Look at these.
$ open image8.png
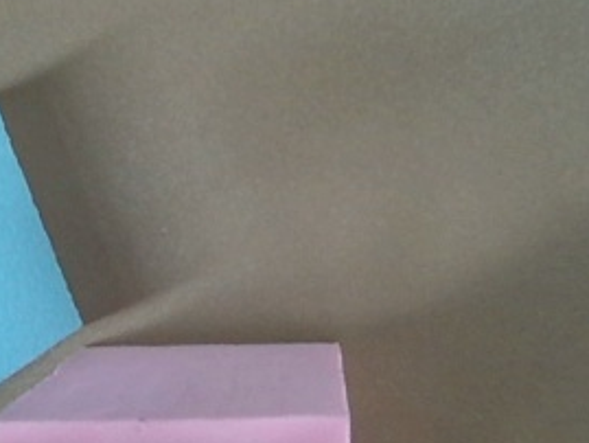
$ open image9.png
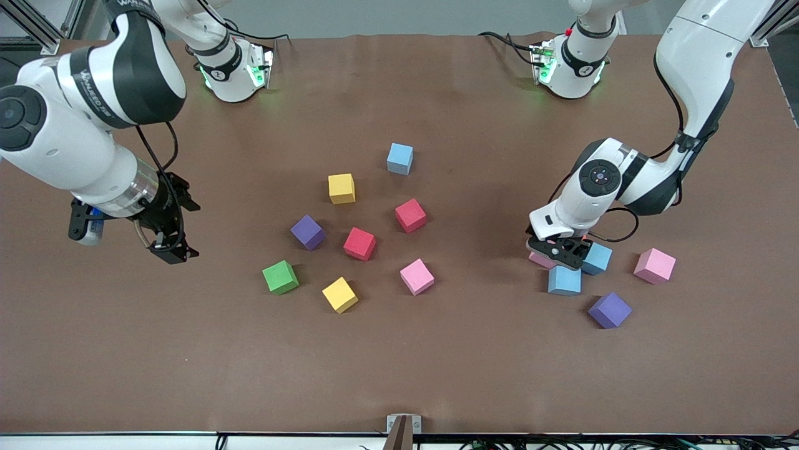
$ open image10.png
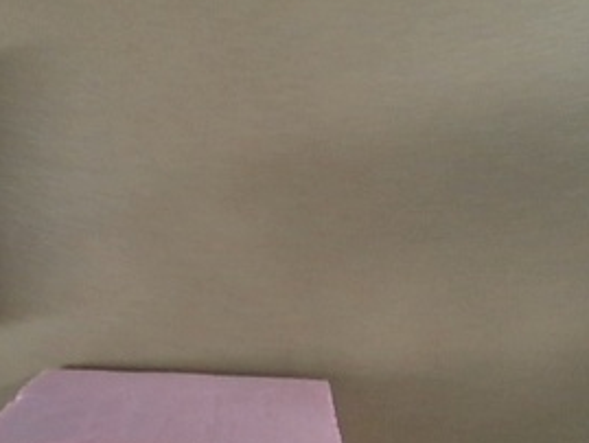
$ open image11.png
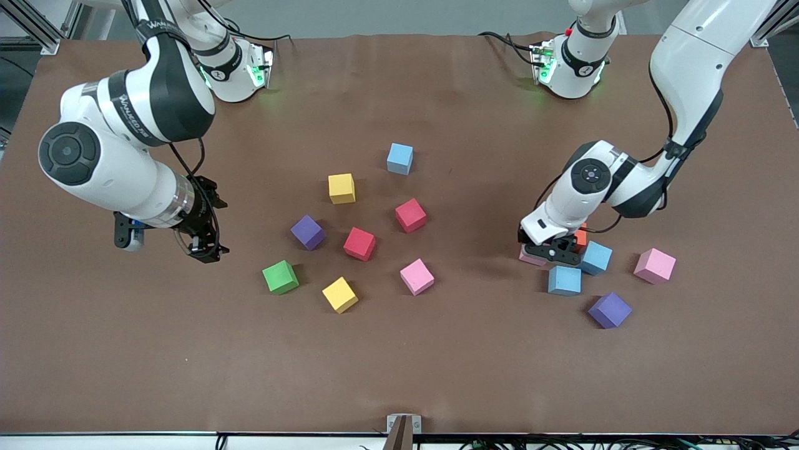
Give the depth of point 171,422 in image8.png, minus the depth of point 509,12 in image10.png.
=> -0.049 m
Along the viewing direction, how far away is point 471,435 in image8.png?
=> 0.201 m
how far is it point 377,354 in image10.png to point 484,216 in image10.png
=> 0.039 m
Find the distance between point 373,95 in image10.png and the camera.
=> 0.191 m
